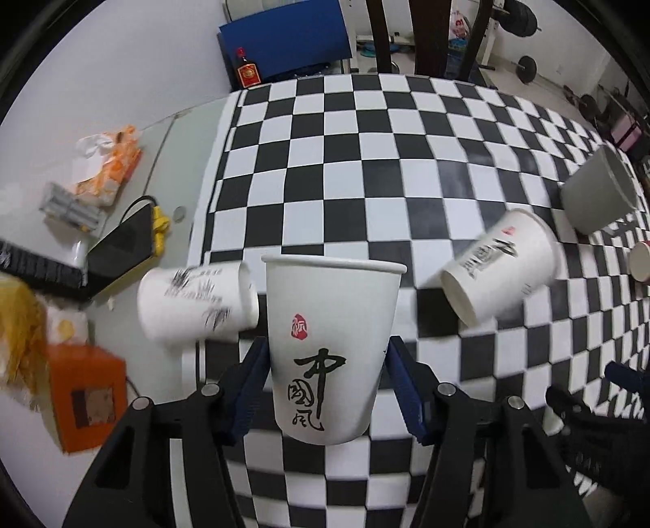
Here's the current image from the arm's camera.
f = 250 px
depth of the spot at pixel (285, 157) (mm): 241
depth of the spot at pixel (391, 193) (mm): 218
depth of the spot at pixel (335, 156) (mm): 234
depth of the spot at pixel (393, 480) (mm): 160
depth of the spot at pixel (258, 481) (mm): 172
